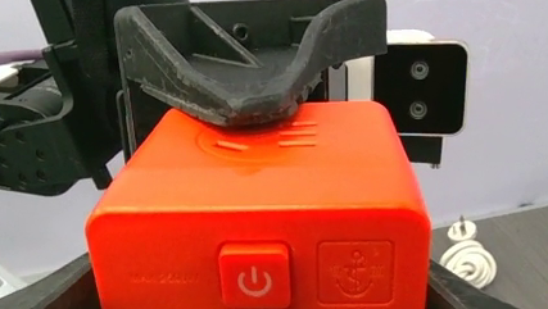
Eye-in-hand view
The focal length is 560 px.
What depth does the camera see the power button at (253, 278) at? I need it in cm.

about 9.5 cm

What depth does the camera see the spot at pixel (484, 300) at? I need it in cm.

about 10.1 cm

What depth does the camera see the spot at pixel (449, 110) at? I need it in cm.

about 25.3 cm

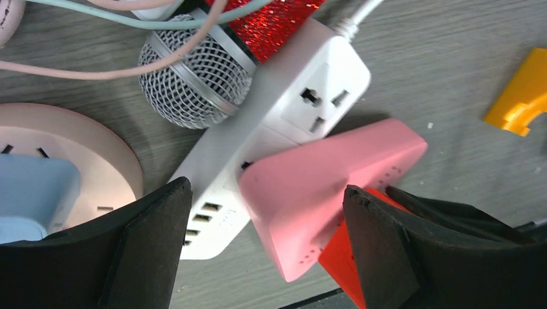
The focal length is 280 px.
What depth does the camera see the spot at pixel (91, 41) at? I need it in cm.

about 13.6 cm

What depth does the camera see the pink triangular power strip at (323, 187) at? I need it in cm.

about 14.5 cm

What depth does the camera see the spot at pixel (192, 123) at? I need it in cm.

about 13.5 cm

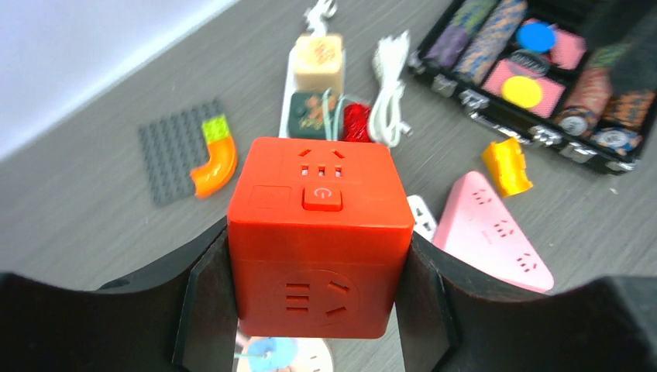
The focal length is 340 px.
What depth does the camera see the red cube socket at (319, 224) at? I need it in cm.

about 10.0 cm

What depth does the camera see the spot at pixel (640, 17) at? I need it in cm.

about 19.0 cm

What depth does the camera see the spot at pixel (256, 35) at? I need it in cm.

about 54.1 cm

